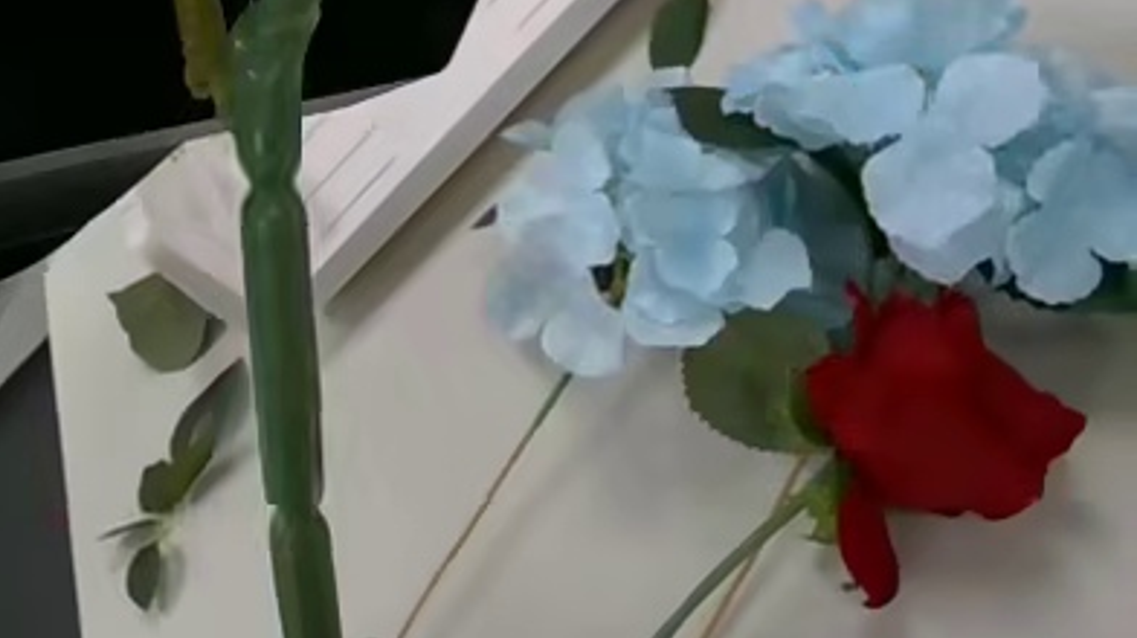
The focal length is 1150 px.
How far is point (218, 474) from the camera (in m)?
0.681
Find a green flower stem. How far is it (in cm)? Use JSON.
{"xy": [781, 514], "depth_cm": 38.9}
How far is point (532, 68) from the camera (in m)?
0.616
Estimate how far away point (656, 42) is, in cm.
59.7
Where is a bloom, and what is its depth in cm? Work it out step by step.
Pixel: (912, 407)
Endpoints: (854, 329), (978, 514)
Size in pixels = sqrt((978 - 854)^2 + (514 - 329)^2) = 223 px
Actual size: about 6.8 cm
Depth = focal length * actual size / size in pixels = 1150 * 6.8 / 223 = 35.1 cm
